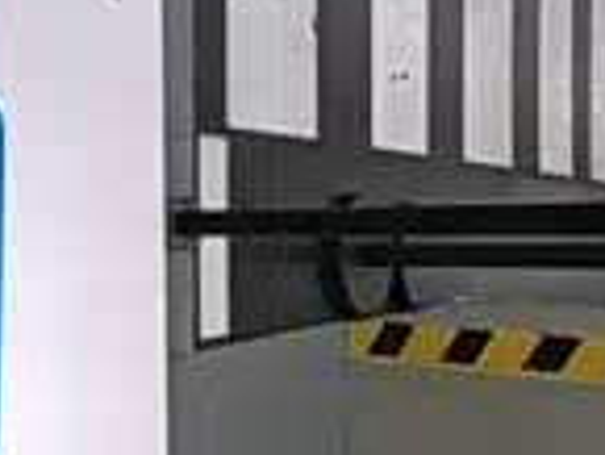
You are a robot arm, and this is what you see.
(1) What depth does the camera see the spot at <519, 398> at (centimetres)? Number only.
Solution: 219.7
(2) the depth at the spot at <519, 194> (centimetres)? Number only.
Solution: 369.8
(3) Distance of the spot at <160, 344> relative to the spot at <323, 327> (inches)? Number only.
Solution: 72.7
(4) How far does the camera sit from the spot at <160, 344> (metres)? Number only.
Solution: 0.427
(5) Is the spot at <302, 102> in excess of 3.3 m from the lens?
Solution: No.
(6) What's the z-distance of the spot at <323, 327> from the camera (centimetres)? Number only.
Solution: 226.1
